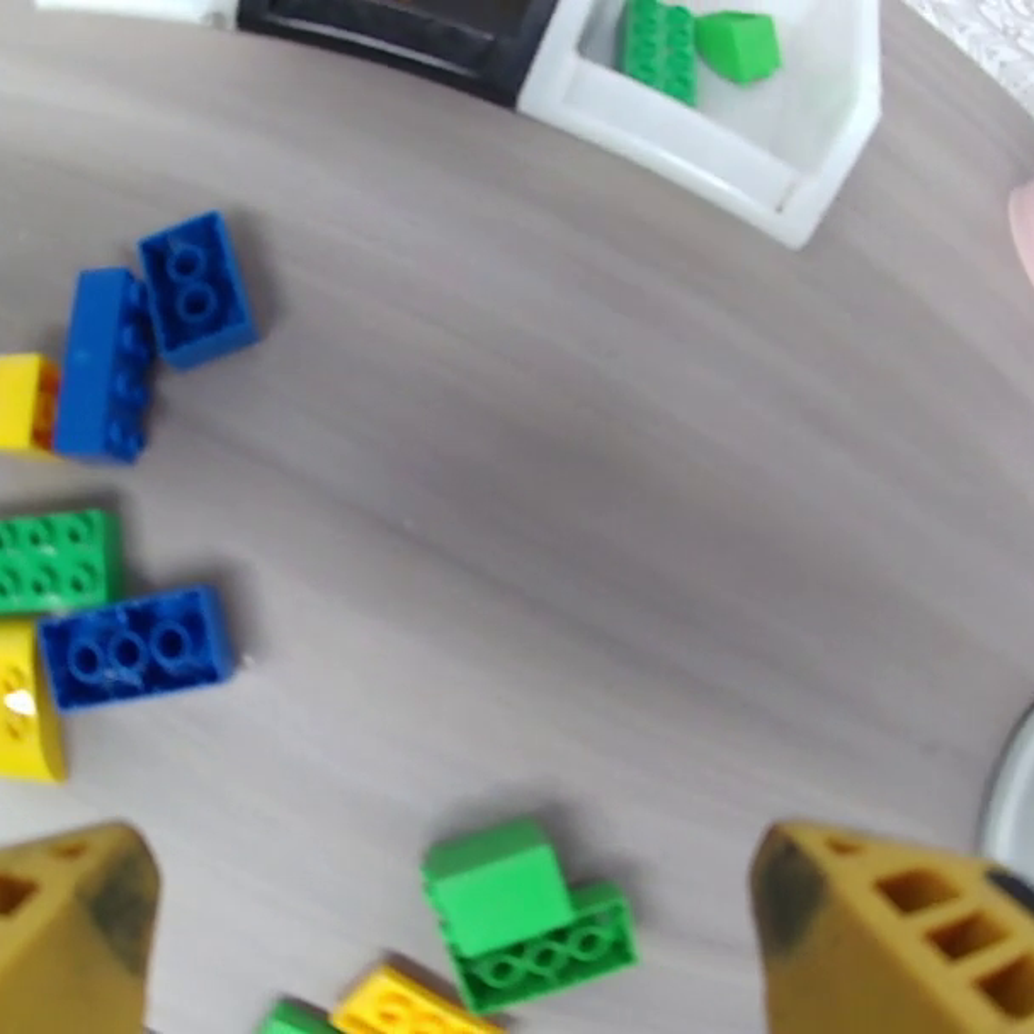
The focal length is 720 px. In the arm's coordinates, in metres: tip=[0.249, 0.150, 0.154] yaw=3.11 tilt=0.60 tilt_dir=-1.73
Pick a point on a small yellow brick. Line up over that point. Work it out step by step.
Small yellow brick: at (12, 720)
Spot straight below the gripper: (435, 716)
Offset right in the picture: about -0.150 m
Offset up in the picture: about -0.006 m
Picture right, in the arm's axes = (cos(yaw), sin(yaw)) = (cos(3.11), sin(3.11)) = (-1.000, 0.032)
Picture up, in the arm's axes = (-sin(yaw), cos(yaw)) = (-0.032, -1.000)
Move = offset right * picture right + offset up * picture up = -0.150 * (-1.000, 0.032) + (-0.006) * (-0.032, -1.000) = (0.150, 0.001) m
New position = tip + move = (0.249, 0.150) + (0.150, 0.001) = (0.399, 0.151) m
Distance to move = sqrt(0.150^2 + 0.001^2) = 0.150 m
Lined up before the move (within 0.02 m)? 0.150 >= 0.02, so no
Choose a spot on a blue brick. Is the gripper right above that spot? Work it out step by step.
Blue brick: at (198, 296)
Spot straight below the gripper: (435, 716)
Offset right in the picture: about -0.082 m
Offset up in the picture: about 0.139 m
Picture right, in the arm's axes = (cos(yaw), sin(yaw)) = (cos(3.11), sin(3.11)) = (-1.000, 0.032)
Picture up, in the arm's axes = (-sin(yaw), cos(yaw)) = (-0.032, -1.000)
Move = offset right * picture right + offset up * picture up = -0.082 * (-1.000, 0.032) + 0.139 * (-0.032, -1.000) = (0.078, -0.142) m
New position = tip + move = (0.249, 0.150) + (0.078, -0.142) = (0.327, 0.008) m
Distance to move = sqrt(0.078^2 + (-0.142)^2) = 0.162 m
Lined up (within 0.02 m)? 0.162 >= 0.02, so no
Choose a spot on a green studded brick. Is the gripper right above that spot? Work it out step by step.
Green studded brick: at (51, 562)
Spot straight below the gripper: (435, 716)
Offset right in the picture: about -0.131 m
Offset up in the picture: about 0.050 m
Picture right, in the arm's axes = (cos(yaw), sin(yaw)) = (cos(3.11), sin(3.11)) = (-1.000, 0.032)
Picture up, in the arm's axes = (-sin(yaw), cos(yaw)) = (-0.032, -1.000)
Move = offset right * picture right + offset up * picture up = -0.131 * (-1.000, 0.032) + 0.050 * (-0.032, -1.000) = (0.129, -0.054) m
New position = tip + move = (0.249, 0.150) + (0.129, -0.054) = (0.378, 0.096) m
Distance to move = sqrt(0.129^2 + (-0.054)^2) = 0.140 m
Lined up (within 0.02 m)? 0.140 >= 0.02, so no
